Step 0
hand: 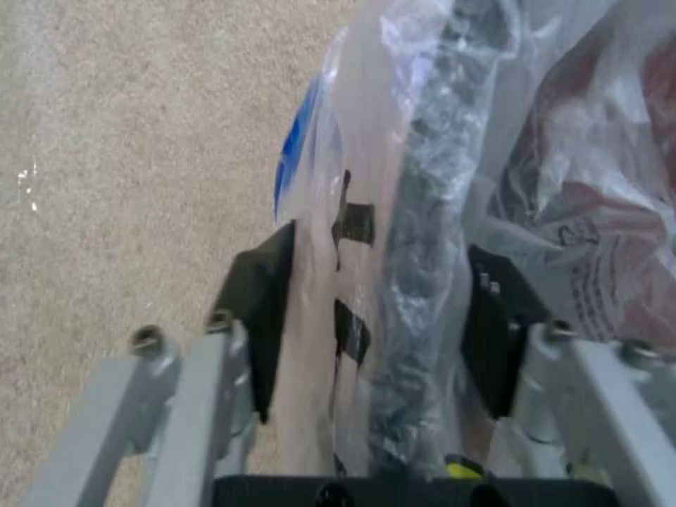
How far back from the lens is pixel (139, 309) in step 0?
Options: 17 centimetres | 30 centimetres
30 centimetres
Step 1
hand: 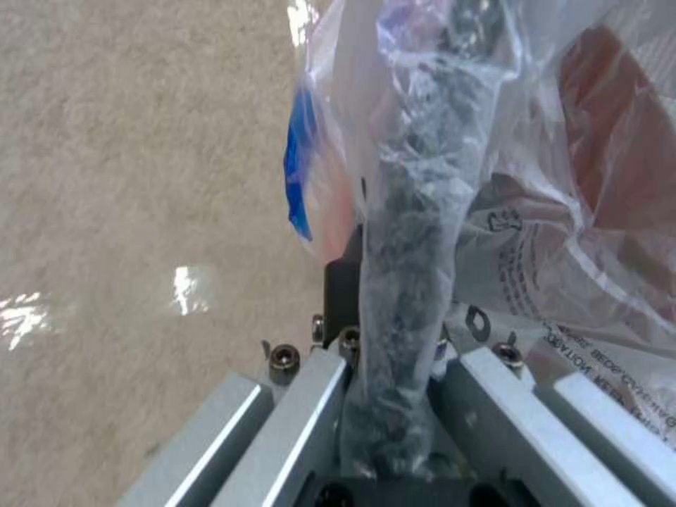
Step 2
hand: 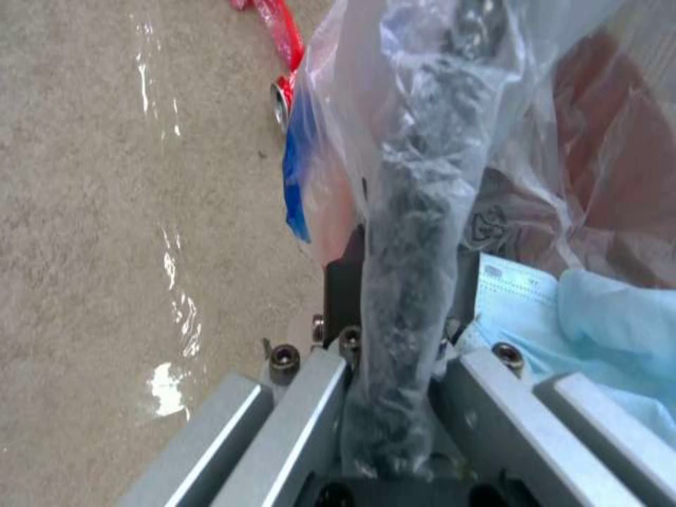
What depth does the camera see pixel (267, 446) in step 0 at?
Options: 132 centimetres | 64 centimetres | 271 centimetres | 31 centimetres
31 centimetres
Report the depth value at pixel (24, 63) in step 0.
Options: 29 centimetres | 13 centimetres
29 centimetres
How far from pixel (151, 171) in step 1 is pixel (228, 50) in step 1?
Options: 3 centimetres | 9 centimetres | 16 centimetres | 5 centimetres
16 centimetres
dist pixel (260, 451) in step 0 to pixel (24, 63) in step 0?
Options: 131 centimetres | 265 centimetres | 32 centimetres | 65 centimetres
32 centimetres
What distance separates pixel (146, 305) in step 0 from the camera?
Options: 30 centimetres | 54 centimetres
30 centimetres
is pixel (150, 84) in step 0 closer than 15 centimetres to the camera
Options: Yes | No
No
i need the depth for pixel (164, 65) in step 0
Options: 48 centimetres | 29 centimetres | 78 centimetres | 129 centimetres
29 centimetres
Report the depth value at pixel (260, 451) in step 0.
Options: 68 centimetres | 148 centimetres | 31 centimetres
31 centimetres
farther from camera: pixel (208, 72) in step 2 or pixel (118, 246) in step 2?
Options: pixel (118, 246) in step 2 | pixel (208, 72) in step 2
pixel (208, 72) in step 2
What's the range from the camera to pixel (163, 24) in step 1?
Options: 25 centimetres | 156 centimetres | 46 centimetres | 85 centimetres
46 centimetres
